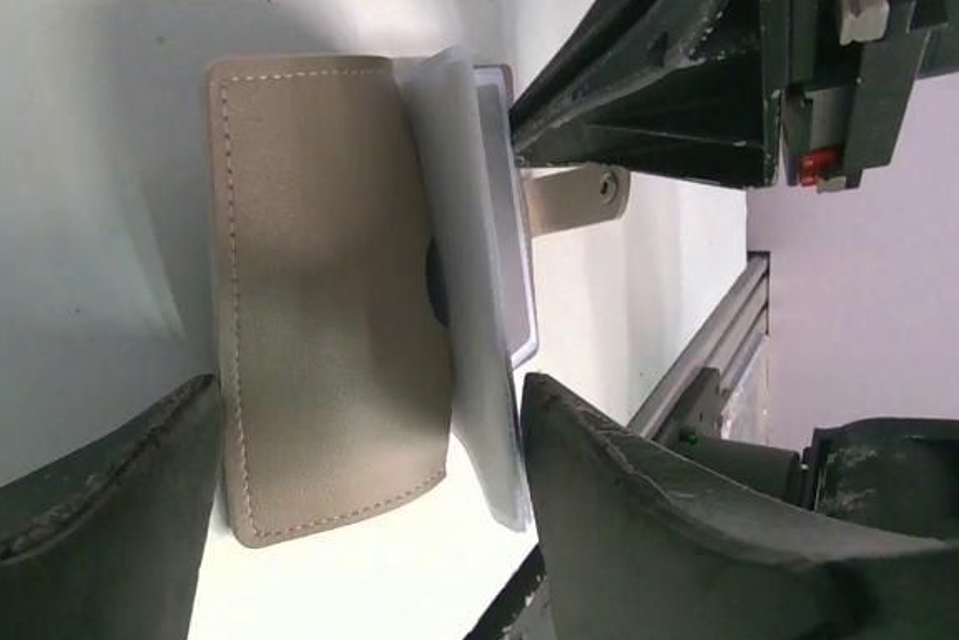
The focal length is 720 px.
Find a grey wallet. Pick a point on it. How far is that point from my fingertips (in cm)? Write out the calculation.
Where the fingertips would meet: at (370, 390), depth: about 14.9 cm
Grey wallet: at (331, 334), depth: about 14.6 cm
Ahead = object depth - fingertip depth = 14.6 - 14.9 = -0.3 cm
Right of the fingertips: about -0.8 cm
Down from the fingertips: about -1.2 cm
Distance = sqrt(ahead^2 + right^2 + down^2) = sqrt((-0.3)^2 + (-0.8)^2 + (-1.2)^2) = 1.5 cm
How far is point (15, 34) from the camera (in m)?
0.12
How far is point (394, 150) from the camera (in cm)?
14.9
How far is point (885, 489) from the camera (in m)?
0.32
